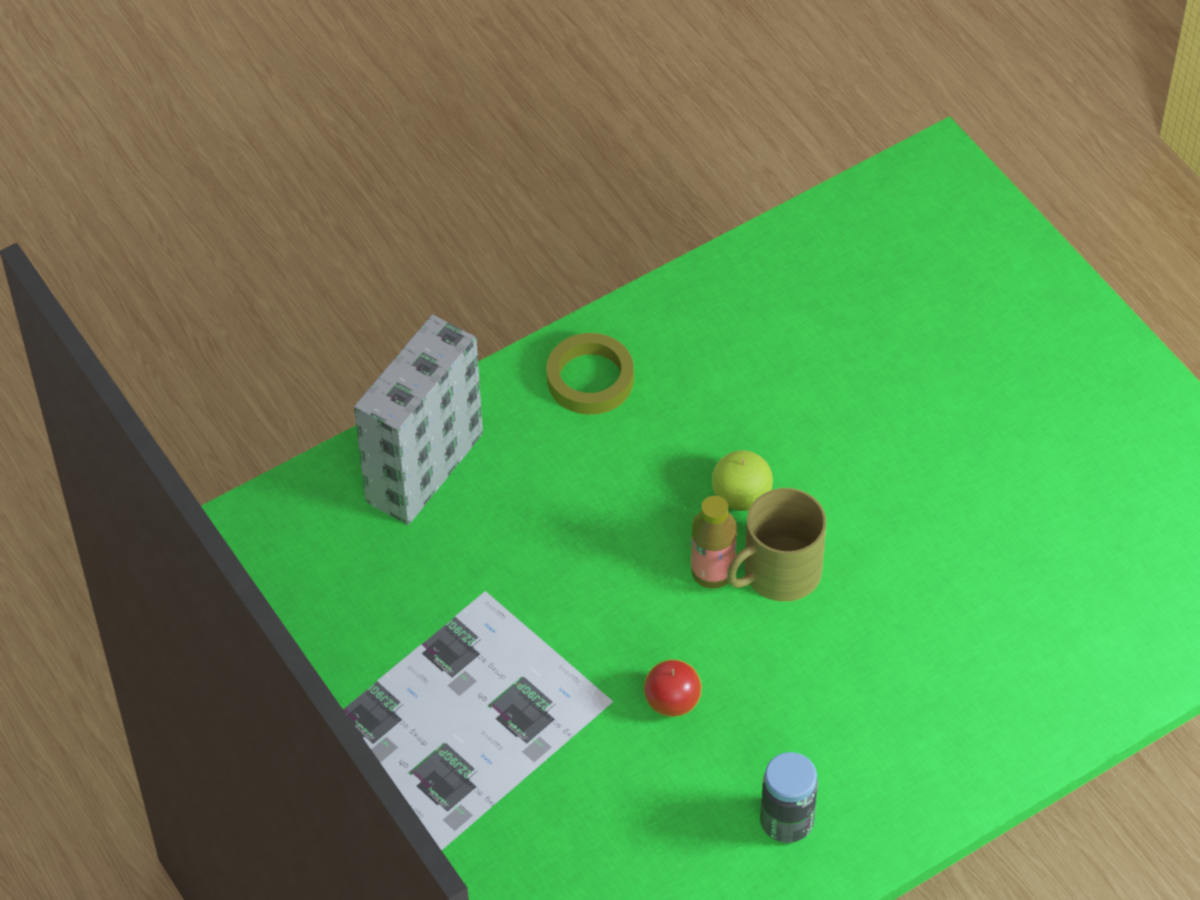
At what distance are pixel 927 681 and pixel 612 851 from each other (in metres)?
0.419

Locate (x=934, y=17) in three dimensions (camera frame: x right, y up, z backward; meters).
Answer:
(0.547, 0.708, -5.254)

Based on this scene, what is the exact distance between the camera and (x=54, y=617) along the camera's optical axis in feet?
15.113

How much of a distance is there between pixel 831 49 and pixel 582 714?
1.885 meters

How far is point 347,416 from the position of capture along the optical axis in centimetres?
480.5

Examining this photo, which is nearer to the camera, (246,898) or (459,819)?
(459,819)

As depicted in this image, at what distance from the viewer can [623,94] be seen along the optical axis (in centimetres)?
516.5

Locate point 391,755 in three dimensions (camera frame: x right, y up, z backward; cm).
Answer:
(-23.4, -34.3, -360.9)

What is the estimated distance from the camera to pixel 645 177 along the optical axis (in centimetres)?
506.5

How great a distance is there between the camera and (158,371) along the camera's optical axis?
485.6cm

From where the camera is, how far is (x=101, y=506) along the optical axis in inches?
136.61

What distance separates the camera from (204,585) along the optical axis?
3.170 meters

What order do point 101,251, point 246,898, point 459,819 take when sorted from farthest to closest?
point 101,251
point 246,898
point 459,819

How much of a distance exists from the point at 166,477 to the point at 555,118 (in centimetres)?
211.8

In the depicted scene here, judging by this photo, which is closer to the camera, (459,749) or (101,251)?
(459,749)

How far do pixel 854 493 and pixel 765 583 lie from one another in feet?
0.605

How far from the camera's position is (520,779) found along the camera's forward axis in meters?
3.589
